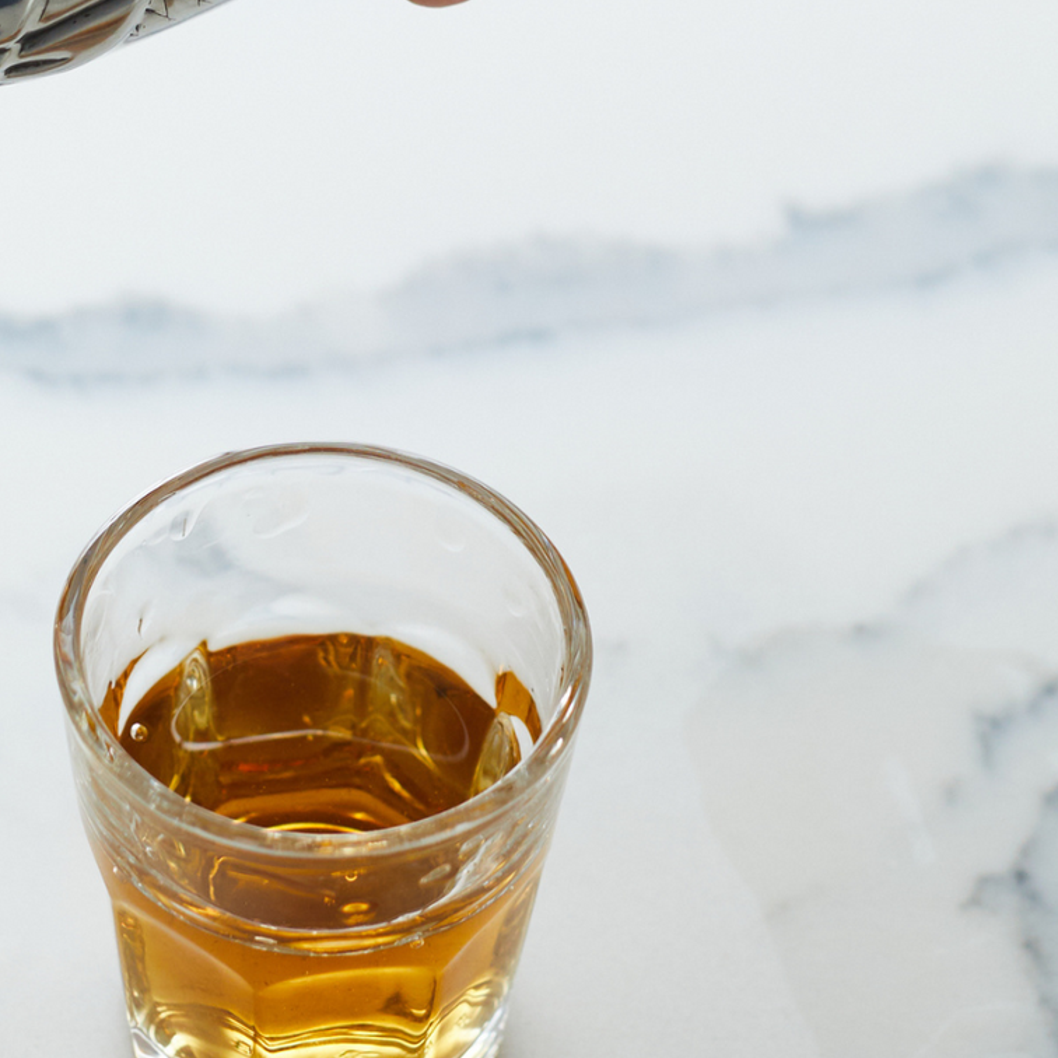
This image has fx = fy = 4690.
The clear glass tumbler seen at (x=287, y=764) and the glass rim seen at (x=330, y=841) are 6 cm apart.
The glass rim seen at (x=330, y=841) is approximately 6 cm in width.
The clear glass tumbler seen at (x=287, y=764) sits 55 cm from the camera.
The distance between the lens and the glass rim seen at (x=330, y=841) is 50 cm.
